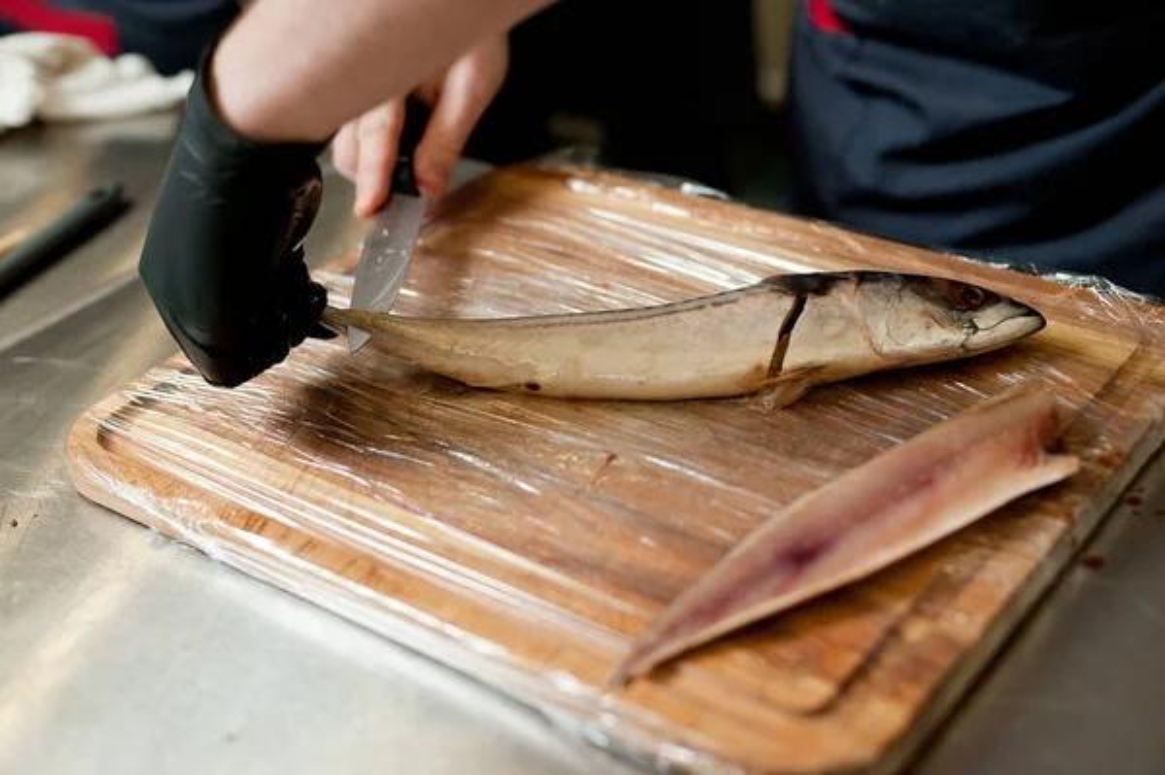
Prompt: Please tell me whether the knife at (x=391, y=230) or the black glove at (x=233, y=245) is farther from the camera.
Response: The knife is further.

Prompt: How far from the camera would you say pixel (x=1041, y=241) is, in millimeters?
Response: 1031 millimetres, roughly.

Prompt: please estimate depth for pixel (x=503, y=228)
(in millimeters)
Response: Looks like 1032 millimetres.

